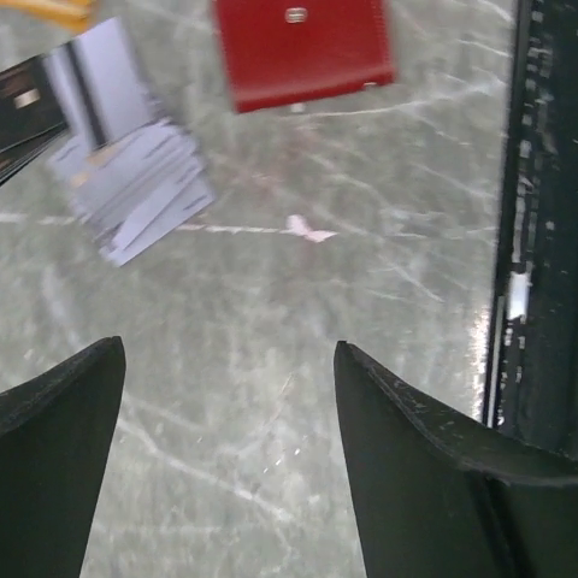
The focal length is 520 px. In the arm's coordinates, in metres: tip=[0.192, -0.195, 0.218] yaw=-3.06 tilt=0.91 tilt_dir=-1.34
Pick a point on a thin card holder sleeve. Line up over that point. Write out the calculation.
Thin card holder sleeve: pixel (305, 47)
Spot straight below the gripper: (297, 322)
Gap right in the picture ≈ 0.005 m
Gap up in the picture ≈ 0.176 m
Picture right, in the arm's axes = (cos(yaw), sin(yaw)) = (cos(-3.06), sin(-3.06)) = (-0.997, -0.082)
Picture up, in the arm's axes = (-sin(yaw), cos(yaw)) = (0.082, -0.997)
Move = gap right · picture right + gap up · picture up = 0.005 · (-0.997, -0.082) + 0.176 · (0.082, -0.997) = (0.009, -0.176) m
New position = tip + move = (0.192, -0.195) + (0.009, -0.176) = (0.201, -0.371) m
Length of the move = √(0.009² + (-0.176)²) = 0.176 m
Lined up already (within 0.02 m)? 0.176 ≥ 0.02, so no
